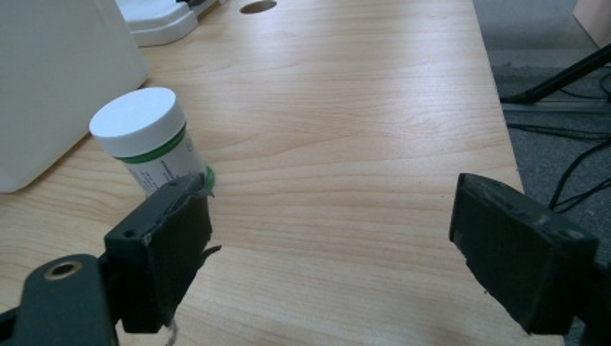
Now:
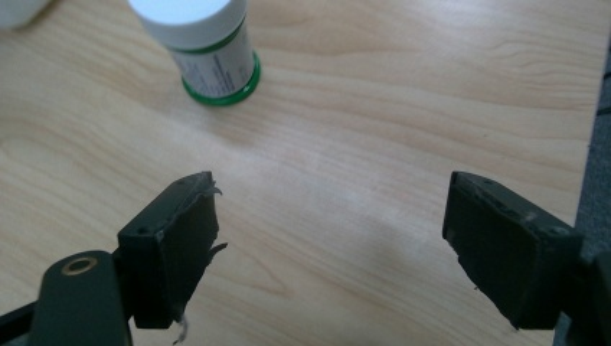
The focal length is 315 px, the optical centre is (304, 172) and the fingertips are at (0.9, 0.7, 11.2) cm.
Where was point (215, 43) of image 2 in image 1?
[159, 146]
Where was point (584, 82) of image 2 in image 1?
[492, 126]
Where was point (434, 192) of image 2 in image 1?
[385, 240]
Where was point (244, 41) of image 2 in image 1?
[190, 150]
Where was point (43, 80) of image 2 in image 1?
[27, 225]
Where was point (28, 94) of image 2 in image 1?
[10, 239]
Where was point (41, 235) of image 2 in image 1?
out of view
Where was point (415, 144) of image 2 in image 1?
[357, 204]
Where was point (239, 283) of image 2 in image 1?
out of view
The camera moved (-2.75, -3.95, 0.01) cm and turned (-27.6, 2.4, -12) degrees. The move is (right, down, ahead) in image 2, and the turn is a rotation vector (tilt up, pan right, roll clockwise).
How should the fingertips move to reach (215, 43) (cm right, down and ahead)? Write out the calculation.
Same point in image 1: (159, 146)
Lens distortion: small
With the camera's turn undone = (159, 146) rotated by (27.6, -2.4, 12) degrees = (139, -71)
Shift in y = -71 - 43 = -114 px
Pixels from centre = -71 - 172 = -243 px
Depth = (focal length · move down - pixels from centre · move ahead) / shift = (315 · (-3.95) - (-243) · 0.01) / (-114) = (-1244.25 - (-2.43)) / (-114) = -1241.82 / (-114) = 10.9 cm
Right of the camera = (x - centre x) · depth / focal length = (215 - 304) · 10.9 / 315 = -3.1 cm
Down from the camera = (y - centre y) · depth / focal length = (43 - 172) · 10.9 / 315 = -4.5 cm
Offset = (right, down, depth) - fingertips = (-3.1, -4.5, 10.9) - (0.9, 0.7, 11.2) = (-4.0, -5.2, -0.3) cm
Would closing now pinch that exact spot? no
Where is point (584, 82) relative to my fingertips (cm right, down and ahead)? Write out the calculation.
Same point in image 1: (492, 126)
Lens distortion: small
With the camera's turn undone = (492, 126) rotated by (27.6, -2.4, 12) degrees = (529, 0)
Shift in y = 0 - 82 = -82 px
Pixels from centre = 0 - 172 = -172 px
Depth = (focal length · move down - pixels from centre · move ahead) / shift = (315 · (-3.95) - (-172) · 0.01) / (-82) = (-1244.25 - (-1.72)) / (-82) = -1242.53 / (-82) = 15.2 cm
Right of the camera ≈ 13.7 cm
Down from the camera ≈ -4.4 cm
Offset = (right, down, depth) - fingertips = (13.7, -4.4, 15.2) - (0.9, 0.7, 11.2) = (12.8, -5.1, 4.0) cm
Would closing now pinch that exact spot? no
